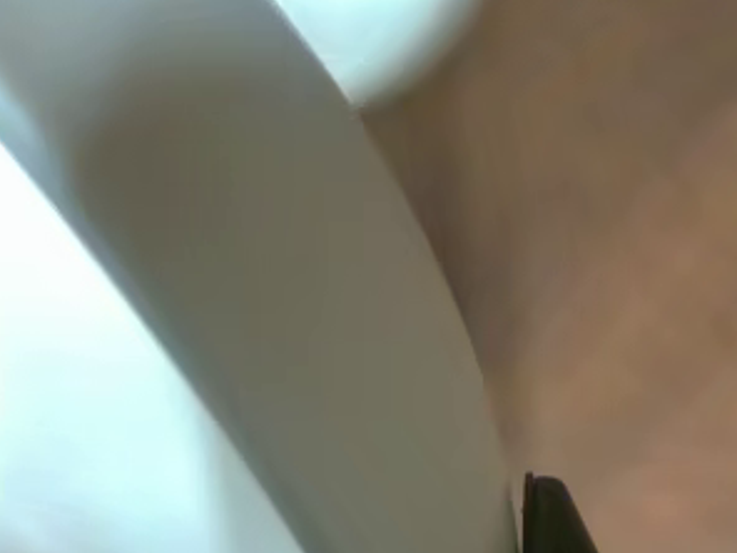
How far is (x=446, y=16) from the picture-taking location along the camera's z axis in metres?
0.355

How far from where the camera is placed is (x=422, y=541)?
70 mm

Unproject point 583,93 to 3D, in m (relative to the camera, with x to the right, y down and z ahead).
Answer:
(0.086, -0.073, 0.310)

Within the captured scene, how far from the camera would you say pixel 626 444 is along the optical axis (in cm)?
30.4

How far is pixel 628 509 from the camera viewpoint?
0.305m

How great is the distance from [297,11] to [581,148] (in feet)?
0.603

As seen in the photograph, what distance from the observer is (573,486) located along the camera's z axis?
1.053 ft

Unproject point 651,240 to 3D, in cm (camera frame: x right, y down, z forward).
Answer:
(10.7, -1.4, 29.3)

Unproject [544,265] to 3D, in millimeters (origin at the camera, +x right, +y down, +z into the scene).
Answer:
(73, -5, 326)

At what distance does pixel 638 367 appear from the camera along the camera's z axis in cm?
29.9

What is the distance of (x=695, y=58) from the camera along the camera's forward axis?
277 mm

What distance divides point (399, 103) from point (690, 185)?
0.487ft

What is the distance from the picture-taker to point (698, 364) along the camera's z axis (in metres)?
0.282

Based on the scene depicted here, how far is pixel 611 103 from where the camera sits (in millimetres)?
302
